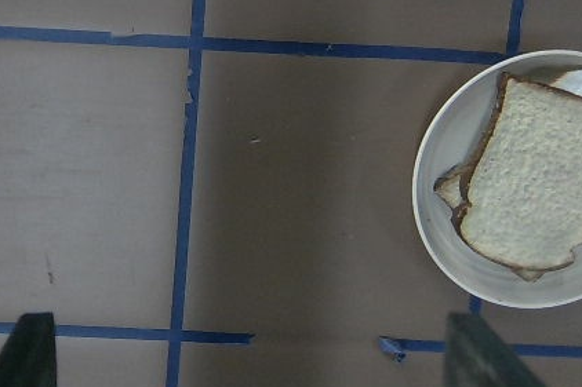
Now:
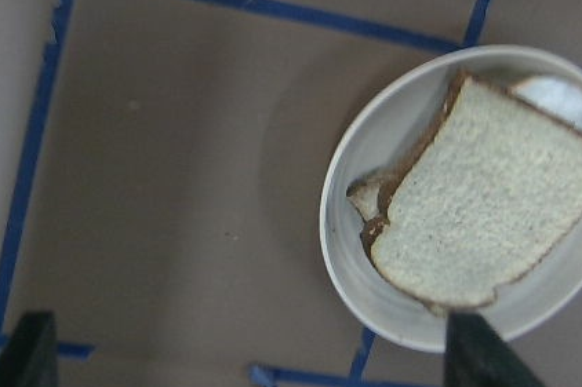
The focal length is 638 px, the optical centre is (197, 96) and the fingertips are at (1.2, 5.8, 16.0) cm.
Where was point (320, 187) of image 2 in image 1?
[410, 186]
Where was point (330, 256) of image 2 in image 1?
[429, 242]
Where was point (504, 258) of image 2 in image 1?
[574, 223]
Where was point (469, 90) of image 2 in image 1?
[513, 88]
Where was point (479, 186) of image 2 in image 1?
[538, 166]
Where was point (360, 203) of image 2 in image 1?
[446, 194]
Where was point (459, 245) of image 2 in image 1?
[533, 217]
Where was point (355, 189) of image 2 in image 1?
[439, 184]
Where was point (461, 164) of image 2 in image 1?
[520, 150]
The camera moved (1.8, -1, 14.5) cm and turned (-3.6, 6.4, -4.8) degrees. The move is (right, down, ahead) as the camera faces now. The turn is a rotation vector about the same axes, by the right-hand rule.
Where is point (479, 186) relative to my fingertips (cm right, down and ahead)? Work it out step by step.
Match in image 1: (538, 166)
Lens distortion: small
With the camera's turn undone = (538, 166) rotated by (3.6, -6.4, 4.8) degrees = (445, 147)
Shift in y = 147 - 186 = -39 px
Pixels from centre = 147 - 96 = 51 px
Depth = (focal length * move down - pixels from centre * move ahead) / shift = (638 * (-1) - 51 * 14.5) / (-39) = (-638 - 739.5) / (-39) = -1377.5 / (-39) = 35.3 cm
Right of the camera = (x - centre x) * depth / focal length = (479 - 197) * 35.3 / 638 = 15.6 cm
Down from the camera = (y - centre y) * depth / focal length = (186 - 96) * 35.3 / 638 = 5.0 cm
Offset = (right, down, depth) - fingertips = (15.6, 5.0, 35.3) - (1.2, 5.8, 16.0) = (14.4, -0.8, 19.3) cm
Between the fingers? no
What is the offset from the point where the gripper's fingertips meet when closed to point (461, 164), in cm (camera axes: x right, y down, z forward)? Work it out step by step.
Match in image 1: (520, 150)
Lens distortion: small
With the camera's turn undone = (520, 150) rotated by (3.6, -6.4, 4.8) degrees = (430, 131)
Shift in y = 131 - 164 = -33 px
Pixels from centre = 131 - 96 = 35 px
Depth = (focal length * move down - pixels from centre * move ahead) / shift = (638 * (-1) - 35 * 14.5) / (-33) = (-638 - 507.5) / (-33) = -1145.5 / (-33) = 34.7 cm
Right of the camera = (x - centre x) * depth / focal length = (461 - 197) * 34.7 / 638 = 14.4 cm
Down from the camera = (y - centre y) * depth / focal length = (164 - 96) * 34.7 / 638 = 3.7 cm
Offset = (right, down, depth) - fingertips = (14.4, 3.7, 34.7) - (1.2, 5.8, 16.0) = (13.2, -2.1, 18.7) cm
Between the fingers? no
